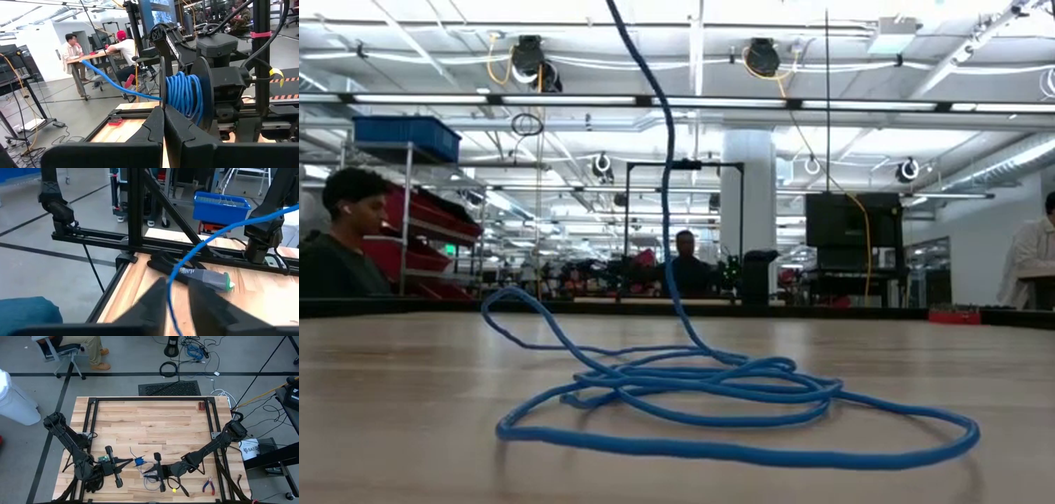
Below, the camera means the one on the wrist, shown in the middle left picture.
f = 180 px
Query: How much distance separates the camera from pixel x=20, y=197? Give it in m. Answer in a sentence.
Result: The camera is separated from pixel x=20, y=197 by 3.245m.
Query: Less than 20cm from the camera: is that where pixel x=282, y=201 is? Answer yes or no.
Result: No
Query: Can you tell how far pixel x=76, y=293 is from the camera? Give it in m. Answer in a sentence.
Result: The range from the camera to pixel x=76, y=293 is 1.406m.
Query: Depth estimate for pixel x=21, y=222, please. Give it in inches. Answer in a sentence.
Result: Pixel x=21, y=222 appears at a camera distance of 96.1in.
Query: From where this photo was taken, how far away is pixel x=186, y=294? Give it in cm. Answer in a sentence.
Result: Seen from the camera, pixel x=186, y=294 lies at a depth of 41.2cm.
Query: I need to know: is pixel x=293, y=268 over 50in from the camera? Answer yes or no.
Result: No
